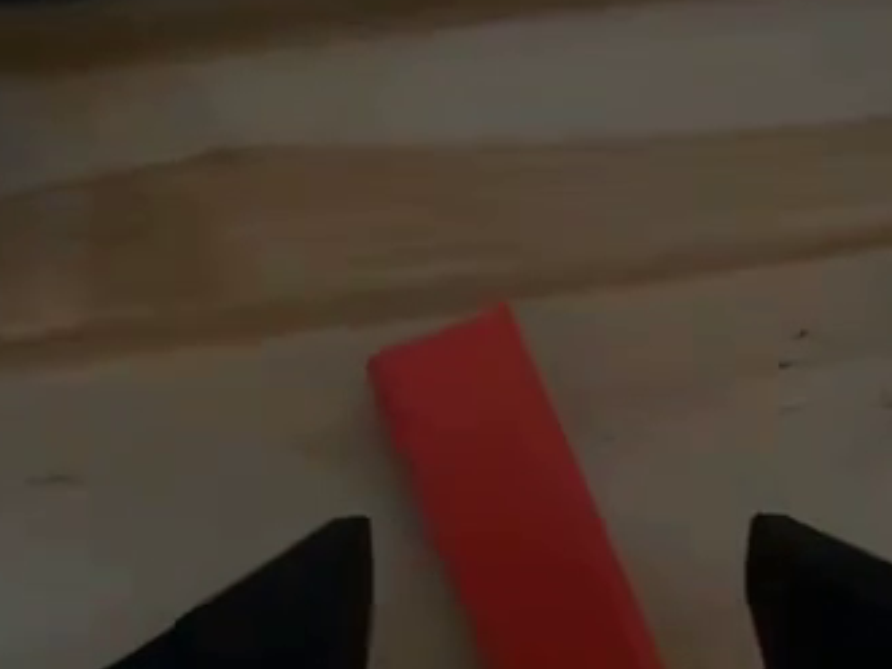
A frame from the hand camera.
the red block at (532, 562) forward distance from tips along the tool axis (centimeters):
2.4
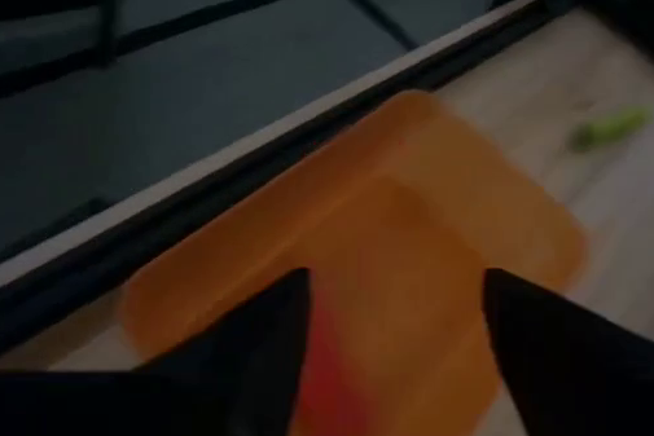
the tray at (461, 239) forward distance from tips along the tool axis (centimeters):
14.7
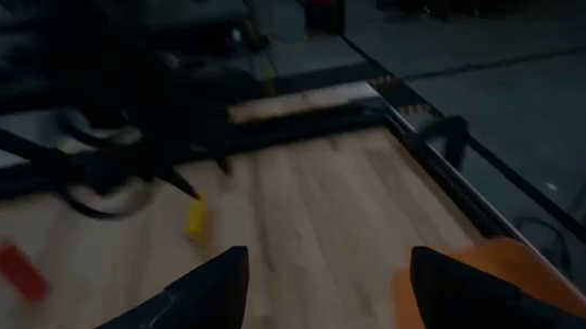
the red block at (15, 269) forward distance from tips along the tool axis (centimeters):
21.5
